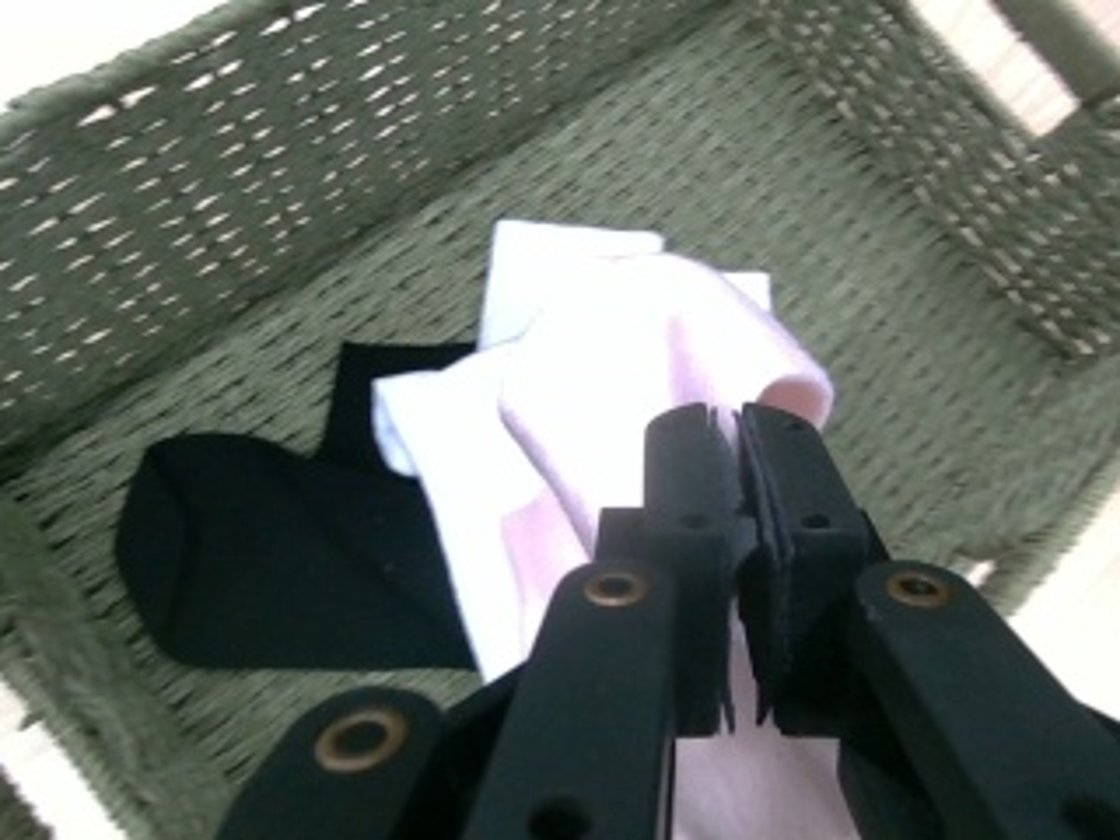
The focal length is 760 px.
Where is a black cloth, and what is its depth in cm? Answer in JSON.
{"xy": [278, 544], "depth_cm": 26.1}
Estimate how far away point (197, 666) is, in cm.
25.5
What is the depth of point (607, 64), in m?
0.351
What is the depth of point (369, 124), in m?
0.271
